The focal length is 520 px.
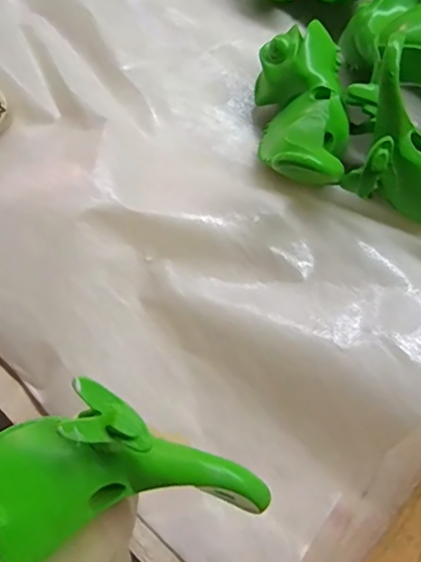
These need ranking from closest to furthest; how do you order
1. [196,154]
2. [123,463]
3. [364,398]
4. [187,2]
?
[123,463] < [364,398] < [196,154] < [187,2]

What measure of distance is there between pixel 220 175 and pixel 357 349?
3.88 inches

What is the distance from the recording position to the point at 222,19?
0.892 feet

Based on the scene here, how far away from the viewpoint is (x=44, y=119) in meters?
0.248

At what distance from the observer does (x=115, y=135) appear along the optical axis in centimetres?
23.2

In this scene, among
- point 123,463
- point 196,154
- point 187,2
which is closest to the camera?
point 123,463

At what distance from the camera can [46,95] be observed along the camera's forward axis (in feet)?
0.827

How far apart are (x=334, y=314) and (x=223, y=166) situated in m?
0.089

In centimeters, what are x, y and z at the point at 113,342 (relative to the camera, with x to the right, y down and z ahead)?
(-3.9, 2.4, 20.6)

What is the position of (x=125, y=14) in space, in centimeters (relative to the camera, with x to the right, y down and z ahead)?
(-4.6, -14.3, 26.8)

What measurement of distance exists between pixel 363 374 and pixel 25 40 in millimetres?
235

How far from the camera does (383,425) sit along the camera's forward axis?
0.186m

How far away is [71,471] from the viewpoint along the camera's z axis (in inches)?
5.14

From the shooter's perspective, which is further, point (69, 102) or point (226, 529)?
point (69, 102)

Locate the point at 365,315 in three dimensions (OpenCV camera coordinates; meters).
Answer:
(0.058, 0.013, 0.195)

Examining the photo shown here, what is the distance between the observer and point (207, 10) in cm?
27.3

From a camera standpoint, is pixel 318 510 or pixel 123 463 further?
pixel 318 510

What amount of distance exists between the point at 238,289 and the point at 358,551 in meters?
0.106

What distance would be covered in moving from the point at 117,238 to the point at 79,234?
16mm

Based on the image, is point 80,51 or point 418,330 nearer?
point 418,330

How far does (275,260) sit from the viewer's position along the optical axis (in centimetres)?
21.1

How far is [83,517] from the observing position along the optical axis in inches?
5.13

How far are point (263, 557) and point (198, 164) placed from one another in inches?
6.36
